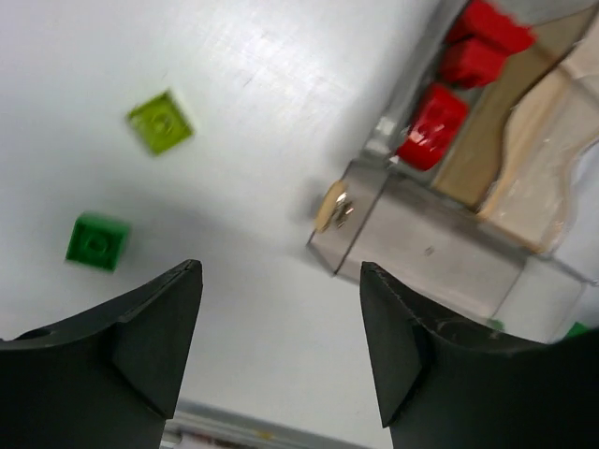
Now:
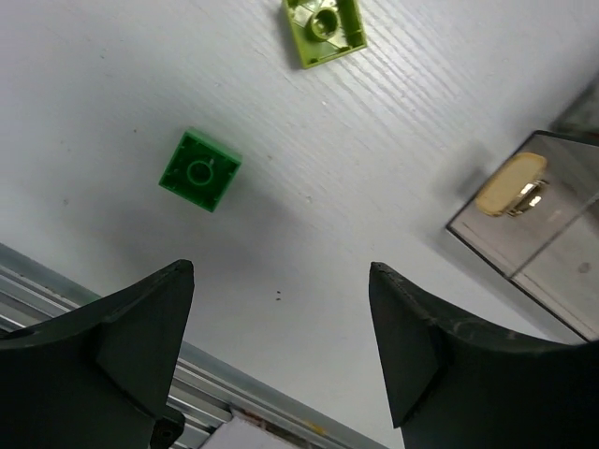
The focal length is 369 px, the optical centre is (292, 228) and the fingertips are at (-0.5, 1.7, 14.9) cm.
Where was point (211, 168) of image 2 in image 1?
[104, 239]
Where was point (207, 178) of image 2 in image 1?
[103, 247]
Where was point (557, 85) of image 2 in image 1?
[355, 125]
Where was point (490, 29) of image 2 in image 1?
[291, 100]
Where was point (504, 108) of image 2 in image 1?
[322, 149]
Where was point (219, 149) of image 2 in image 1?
[106, 225]
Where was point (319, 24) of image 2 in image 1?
[159, 124]
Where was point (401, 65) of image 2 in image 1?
[232, 137]
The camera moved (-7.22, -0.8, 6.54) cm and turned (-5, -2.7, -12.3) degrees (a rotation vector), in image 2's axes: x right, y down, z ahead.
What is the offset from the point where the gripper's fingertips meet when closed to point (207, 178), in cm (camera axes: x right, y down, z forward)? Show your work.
Match in image 1: (103, 247)
Lens distortion: small
Corrected for the turn = (103, 247) rotated by (5, 2.7, 12.3) degrees = (127, 177)
Parallax in x = 127 - 207 = -80 px
Pixels from centre = 127 - 292 = -165 px
Depth = (focal length * move right - pixels from centre * move ahead) / parallax = (369 * (-7.22) - (-165) * 6.54) / (-80) = (-2664.18 - (-1079.1)) / (-80) = -1585.08 / (-80) = 19.8 cm
Right of the camera = (x - centre x) * depth / focal length = (207 - 292) * 19.8 / 369 = -4.6 cm
Down from the camera = (y - centre y) * depth / focal length = (178 - 228) * 19.8 / 369 = -2.7 cm
Offset = (right, down, depth) - fingertips = (-4.6, -2.7, 19.8) - (-0.5, 1.7, 14.9) = (-4.1, -4.4, 4.9) cm
Between the fingers? no
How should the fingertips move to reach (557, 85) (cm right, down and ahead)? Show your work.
Match in image 1: (355, 125)
Lens distortion: small
Corrected for the turn = (355, 125) rotated by (5, 2.7, 12.3) degrees = (400, 107)
Parallax in x = 400 - 557 = -157 px
Pixels from centre = 400 - 292 = 108 px
Depth = (focal length * move right - pixels from centre * move ahead) / parallax = (369 * (-7.22) - 108 * 6.54) / (-157) = (-2664.18 - 706.32) / (-157) = -3370.5 / (-157) = 21.5 cm
Right of the camera ~ 15.7 cm
Down from the camera ~ -8.4 cm
Offset = (right, down, depth) - fingertips = (15.7, -8.4, 21.5) - (-0.5, 1.7, 14.9) = (16.2, -10.1, 6.6) cm
Between the fingers? no
